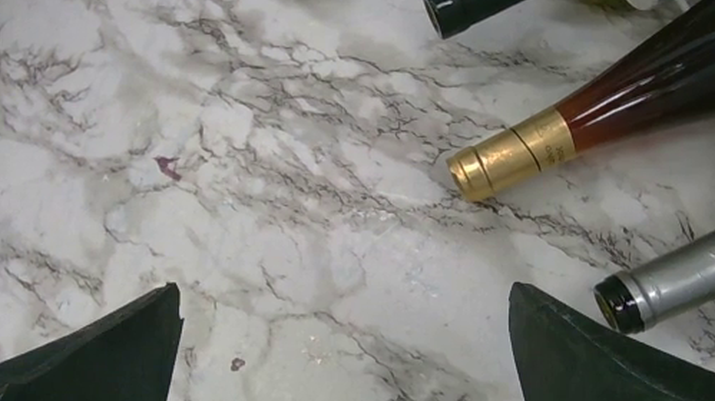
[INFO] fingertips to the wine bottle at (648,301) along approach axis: 2.1 inches
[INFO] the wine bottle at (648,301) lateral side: Right
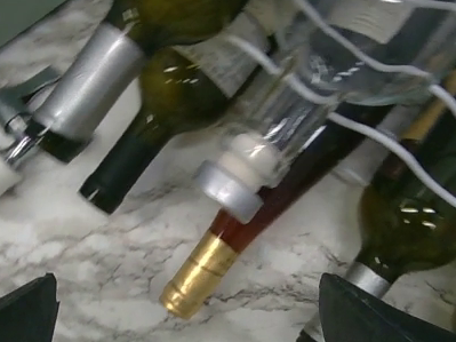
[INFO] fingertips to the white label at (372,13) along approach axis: 4.0 inches
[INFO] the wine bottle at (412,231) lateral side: Right
